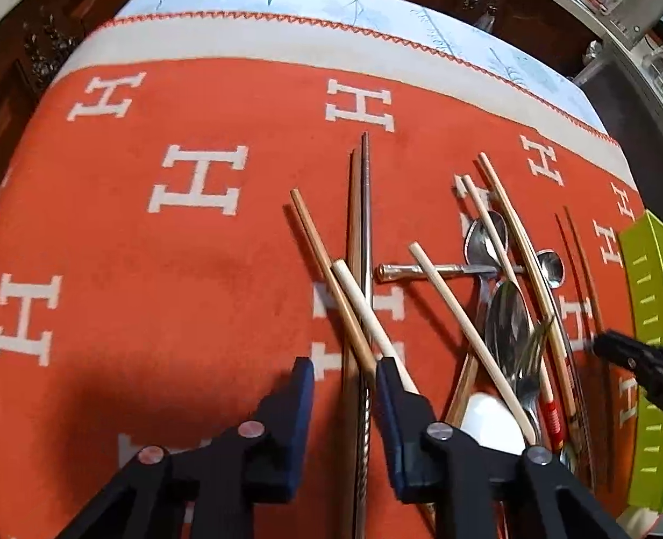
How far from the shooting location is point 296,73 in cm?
20.1

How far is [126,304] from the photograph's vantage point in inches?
5.14

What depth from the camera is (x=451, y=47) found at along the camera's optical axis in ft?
0.929

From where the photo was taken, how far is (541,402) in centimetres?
16.3

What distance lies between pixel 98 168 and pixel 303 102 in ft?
0.430

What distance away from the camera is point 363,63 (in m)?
0.222

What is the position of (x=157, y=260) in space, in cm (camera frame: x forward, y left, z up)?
(14.1, 8.2, 0.5)

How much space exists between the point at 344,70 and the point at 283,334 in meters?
0.192

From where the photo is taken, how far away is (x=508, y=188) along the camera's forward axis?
21.5 centimetres

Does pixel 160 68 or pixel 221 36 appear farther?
pixel 221 36

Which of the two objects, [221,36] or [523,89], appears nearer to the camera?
[221,36]

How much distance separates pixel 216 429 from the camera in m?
0.124

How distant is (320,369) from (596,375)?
21.7cm

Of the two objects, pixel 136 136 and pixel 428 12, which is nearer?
pixel 136 136

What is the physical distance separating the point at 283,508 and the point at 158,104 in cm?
23.2

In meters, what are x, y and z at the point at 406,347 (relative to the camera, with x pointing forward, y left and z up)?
(0.156, -0.037, -0.038)

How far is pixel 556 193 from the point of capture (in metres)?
0.234

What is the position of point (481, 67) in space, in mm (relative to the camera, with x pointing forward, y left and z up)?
(284, -160, 222)

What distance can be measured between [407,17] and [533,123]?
182mm

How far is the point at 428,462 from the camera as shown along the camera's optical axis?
6.7 cm

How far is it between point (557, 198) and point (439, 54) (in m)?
0.174

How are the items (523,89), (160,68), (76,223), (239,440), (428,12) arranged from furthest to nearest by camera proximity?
(428,12)
(523,89)
(160,68)
(76,223)
(239,440)

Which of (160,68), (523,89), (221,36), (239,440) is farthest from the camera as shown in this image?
(523,89)
